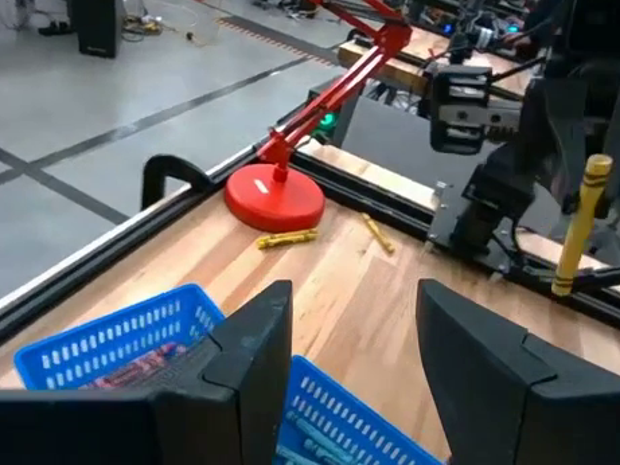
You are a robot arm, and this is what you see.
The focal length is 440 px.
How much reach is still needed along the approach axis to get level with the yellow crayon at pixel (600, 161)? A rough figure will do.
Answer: 8 cm ahead.
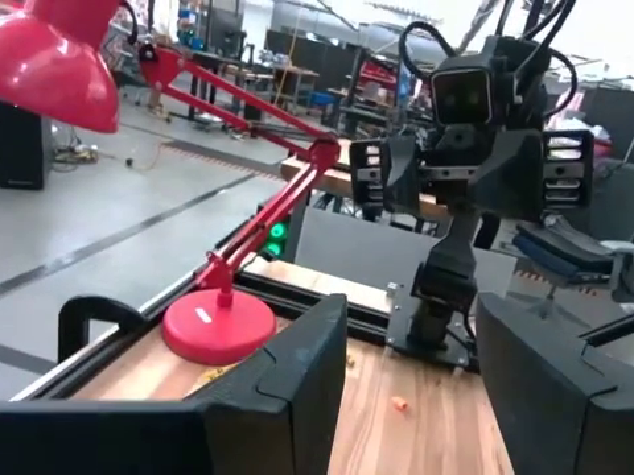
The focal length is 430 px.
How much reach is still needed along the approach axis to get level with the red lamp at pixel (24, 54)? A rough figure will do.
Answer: 25 cm ahead.
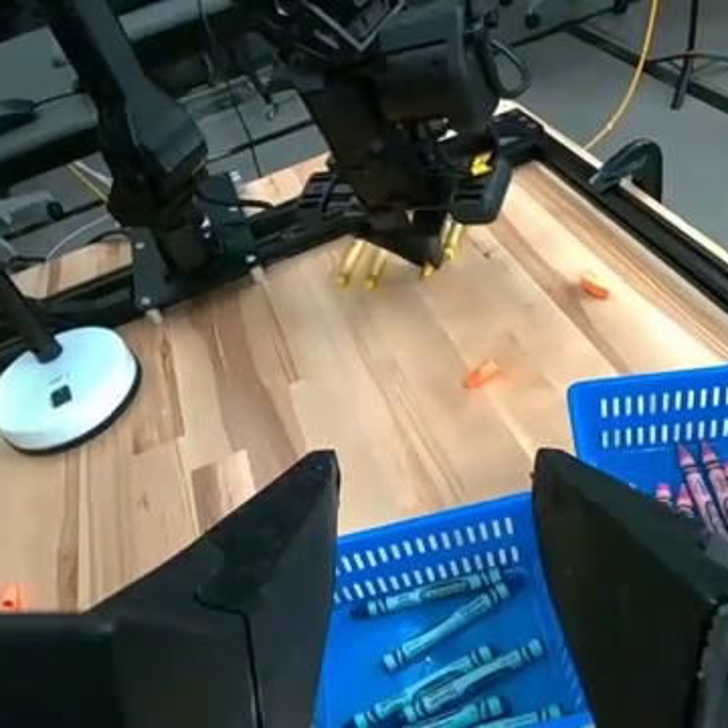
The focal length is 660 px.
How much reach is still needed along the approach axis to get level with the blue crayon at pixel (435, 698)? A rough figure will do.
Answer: 16 cm ahead.
